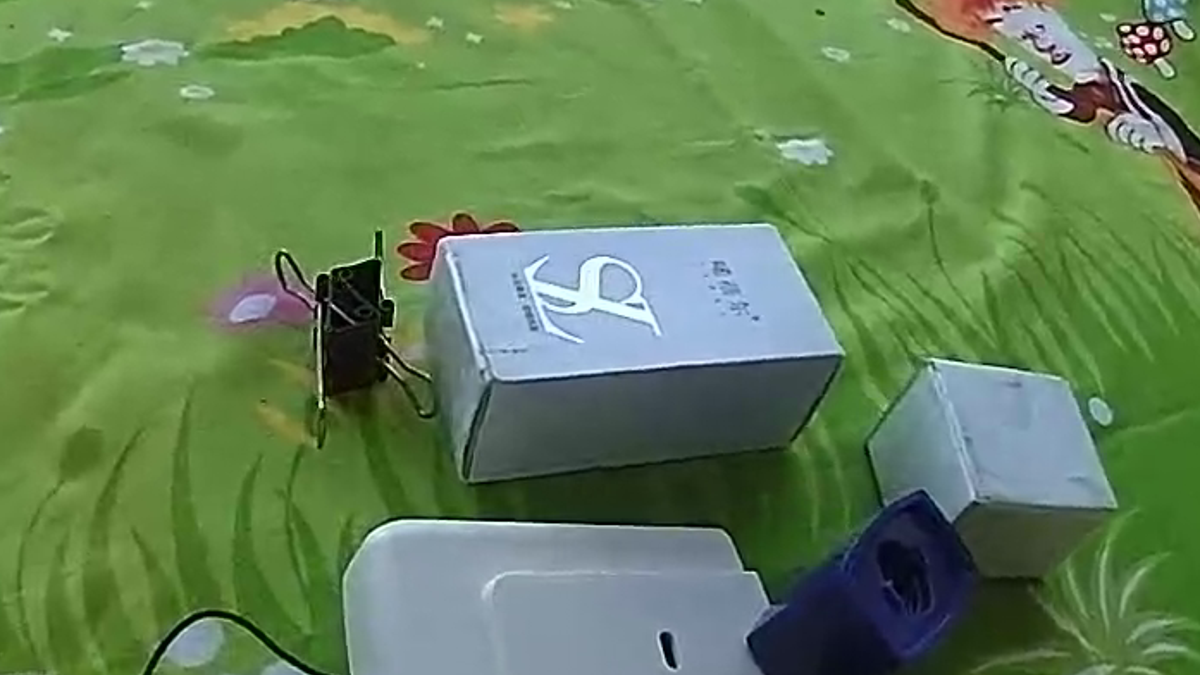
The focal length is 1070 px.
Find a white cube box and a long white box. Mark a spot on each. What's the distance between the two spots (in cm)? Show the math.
White cube box: pixel (994, 462), depth ≈ 22.0 cm
Long white box: pixel (636, 341), depth ≈ 21.6 cm
Gap across the image ≈ 8.5 cm
Depth gap = 22.0 - 21.6 = 0.4 cm
Straight-line distance = √(gap across the image² + depth gap²) = √(8.5² + 0.4²) = 8.5 cm
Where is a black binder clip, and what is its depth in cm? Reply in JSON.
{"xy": [350, 319], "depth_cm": 22.4}
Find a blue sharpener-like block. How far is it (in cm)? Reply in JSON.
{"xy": [866, 612], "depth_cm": 18.5}
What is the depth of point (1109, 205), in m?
0.360
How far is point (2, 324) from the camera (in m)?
0.228
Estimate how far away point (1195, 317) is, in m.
0.334
